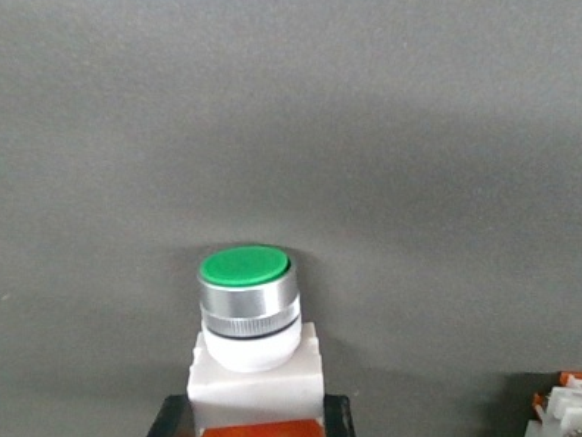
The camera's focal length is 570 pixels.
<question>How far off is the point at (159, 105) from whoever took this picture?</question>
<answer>Along the camera's viewing axis, the point at (159, 105) is 16 centimetres out.</answer>
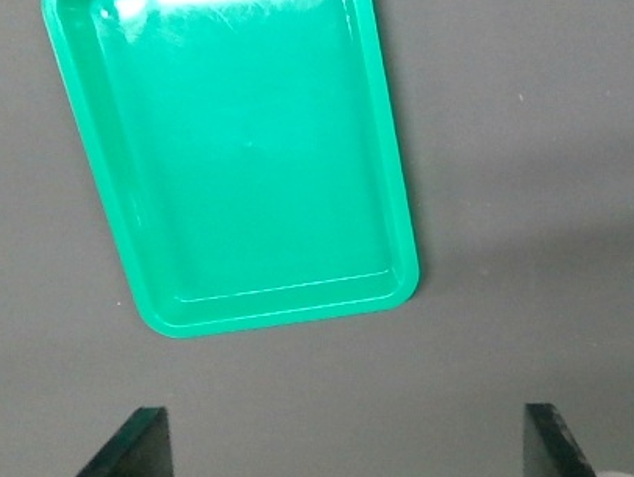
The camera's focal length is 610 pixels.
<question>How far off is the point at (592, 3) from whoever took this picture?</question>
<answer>Along the camera's viewing axis, the point at (592, 3) is 46 centimetres out.</answer>
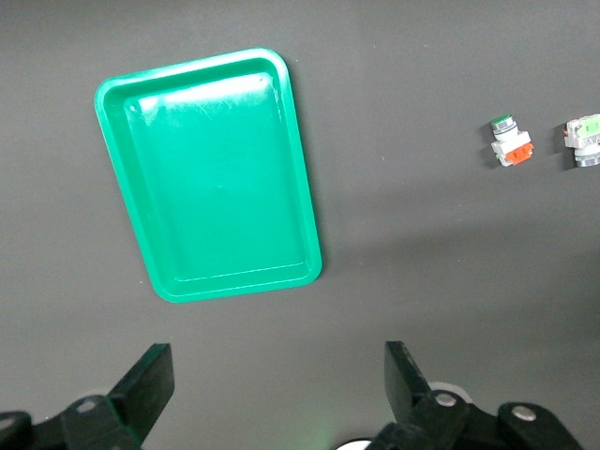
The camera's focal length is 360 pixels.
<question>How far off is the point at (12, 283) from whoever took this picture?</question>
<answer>Along the camera's viewing axis, the point at (12, 283) is 61 centimetres out.</answer>
